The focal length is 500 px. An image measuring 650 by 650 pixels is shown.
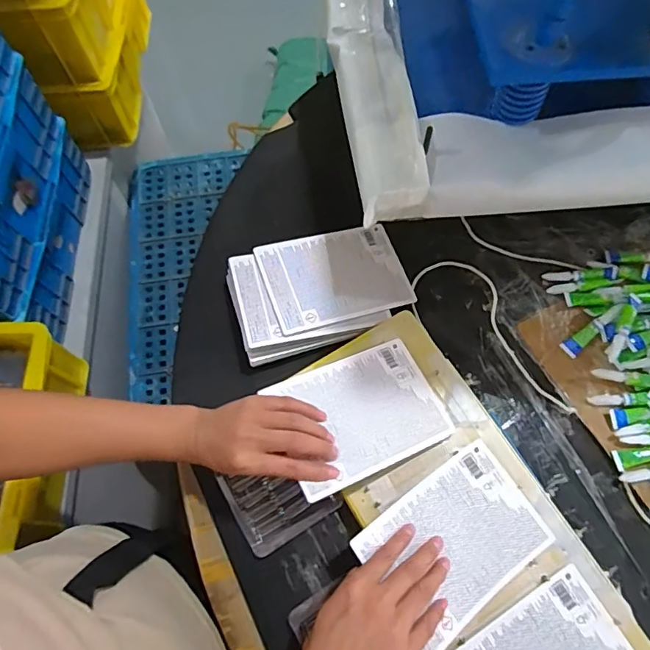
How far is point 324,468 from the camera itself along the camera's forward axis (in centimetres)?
44.3

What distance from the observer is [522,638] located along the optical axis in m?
0.442

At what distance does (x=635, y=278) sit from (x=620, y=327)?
0.073 m

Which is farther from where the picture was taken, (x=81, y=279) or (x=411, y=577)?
(x=81, y=279)

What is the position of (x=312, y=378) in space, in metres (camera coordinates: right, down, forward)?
(-0.012, 0.053, 0.497)

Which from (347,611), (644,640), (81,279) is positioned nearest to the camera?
(347,611)

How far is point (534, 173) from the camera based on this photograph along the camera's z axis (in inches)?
18.54

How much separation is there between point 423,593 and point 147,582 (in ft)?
0.781

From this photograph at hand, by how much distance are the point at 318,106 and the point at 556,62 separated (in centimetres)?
33.4

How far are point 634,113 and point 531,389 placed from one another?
294 millimetres

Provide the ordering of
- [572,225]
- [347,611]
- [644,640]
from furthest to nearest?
[572,225], [644,640], [347,611]

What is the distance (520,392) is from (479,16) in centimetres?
38.0

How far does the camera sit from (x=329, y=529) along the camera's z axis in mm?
515

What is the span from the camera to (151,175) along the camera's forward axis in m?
1.072

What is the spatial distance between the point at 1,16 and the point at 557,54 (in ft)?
2.332

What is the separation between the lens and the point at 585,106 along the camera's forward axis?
478 millimetres

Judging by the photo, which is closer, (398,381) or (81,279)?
(398,381)

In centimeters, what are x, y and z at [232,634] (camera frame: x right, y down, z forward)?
(-9.2, 30.7, 49.2)

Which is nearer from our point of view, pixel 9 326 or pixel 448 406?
pixel 448 406

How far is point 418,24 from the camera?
0.536 meters

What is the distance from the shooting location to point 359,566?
42.2 centimetres

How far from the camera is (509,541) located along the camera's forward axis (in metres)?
0.469

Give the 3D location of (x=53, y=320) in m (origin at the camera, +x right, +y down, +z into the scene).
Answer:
(-0.410, -0.007, 0.748)
